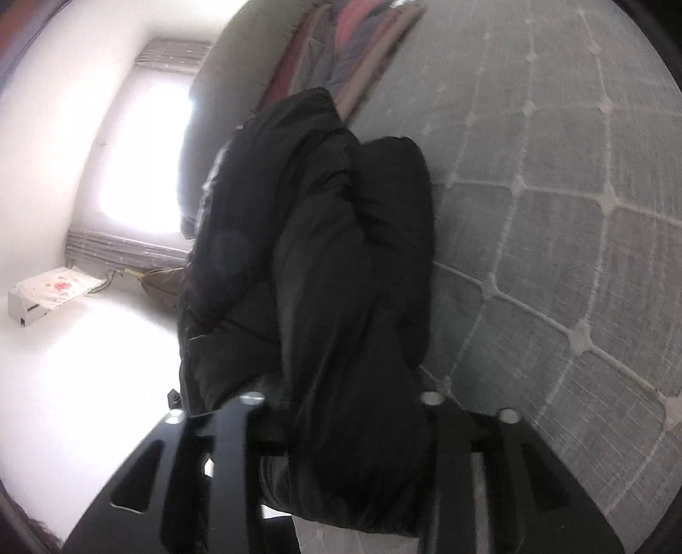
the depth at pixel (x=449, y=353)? 17.7 centimetres
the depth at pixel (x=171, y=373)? 135.9 centimetres
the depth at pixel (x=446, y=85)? 24.2 centimetres
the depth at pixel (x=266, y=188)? 14.8 centimetres
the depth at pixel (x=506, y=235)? 15.3 centimetres
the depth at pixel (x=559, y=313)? 10.8 centimetres
